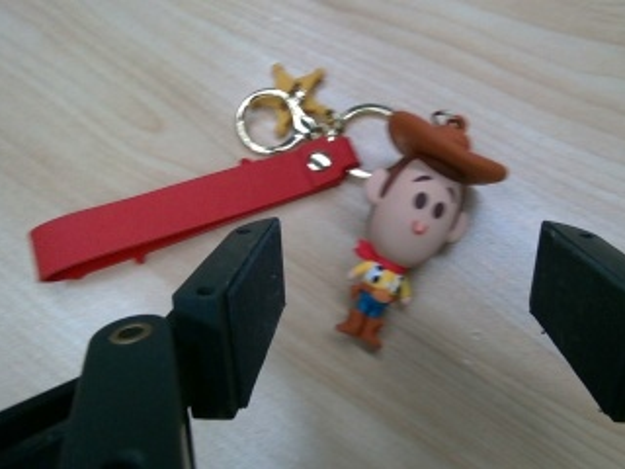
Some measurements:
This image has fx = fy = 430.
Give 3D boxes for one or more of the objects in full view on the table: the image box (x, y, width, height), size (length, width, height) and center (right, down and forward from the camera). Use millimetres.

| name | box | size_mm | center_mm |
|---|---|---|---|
| cowboy figure keychain | [336, 111, 170, 239] | [84, 37, 28] | [30, -9, 132] |

